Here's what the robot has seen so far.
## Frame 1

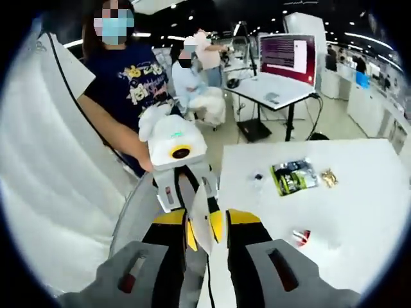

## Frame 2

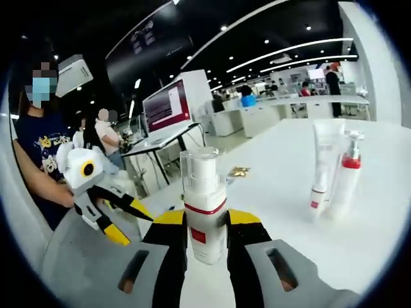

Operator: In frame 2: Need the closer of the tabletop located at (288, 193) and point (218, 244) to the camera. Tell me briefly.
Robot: Point (218, 244) is nearer the lens.
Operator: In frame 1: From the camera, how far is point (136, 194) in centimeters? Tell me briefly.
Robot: Around 23 cm.
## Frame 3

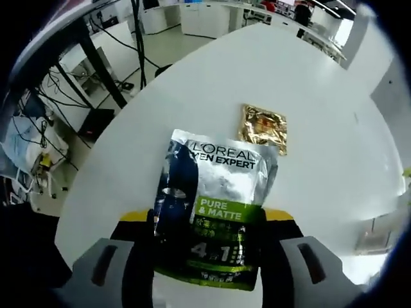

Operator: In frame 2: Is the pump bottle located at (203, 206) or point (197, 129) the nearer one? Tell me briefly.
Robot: The pump bottle located at (203, 206) is closest.
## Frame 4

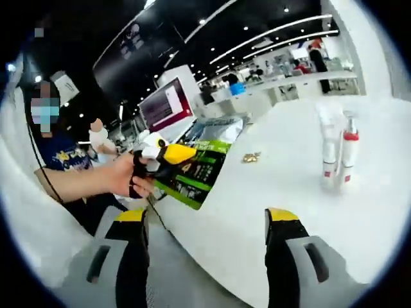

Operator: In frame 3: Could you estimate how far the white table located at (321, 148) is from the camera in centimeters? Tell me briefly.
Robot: Roughly 15 cm.
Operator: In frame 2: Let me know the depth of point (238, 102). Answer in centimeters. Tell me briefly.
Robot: Somewhere near 316 cm.
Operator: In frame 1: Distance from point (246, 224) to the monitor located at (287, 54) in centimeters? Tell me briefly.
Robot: About 65 cm.
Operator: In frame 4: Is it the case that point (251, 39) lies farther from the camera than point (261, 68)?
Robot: No
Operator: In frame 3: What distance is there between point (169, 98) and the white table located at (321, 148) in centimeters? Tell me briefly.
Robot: Around 23 cm.
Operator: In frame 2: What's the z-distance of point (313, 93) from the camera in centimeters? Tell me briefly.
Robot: Roughly 320 cm.
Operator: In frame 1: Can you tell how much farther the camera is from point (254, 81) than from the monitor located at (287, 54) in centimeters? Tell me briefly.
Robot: Depth difference is 16 cm.
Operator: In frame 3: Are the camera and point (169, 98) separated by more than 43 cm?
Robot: No
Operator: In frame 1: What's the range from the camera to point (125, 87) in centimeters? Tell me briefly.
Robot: Estimated at 32 cm.
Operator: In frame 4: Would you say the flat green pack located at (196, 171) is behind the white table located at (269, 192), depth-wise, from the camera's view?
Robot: No
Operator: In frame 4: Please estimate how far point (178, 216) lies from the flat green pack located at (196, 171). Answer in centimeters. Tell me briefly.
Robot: About 27 cm, straight-line.
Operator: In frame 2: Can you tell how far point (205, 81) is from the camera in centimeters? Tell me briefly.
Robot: It's about 441 cm away.
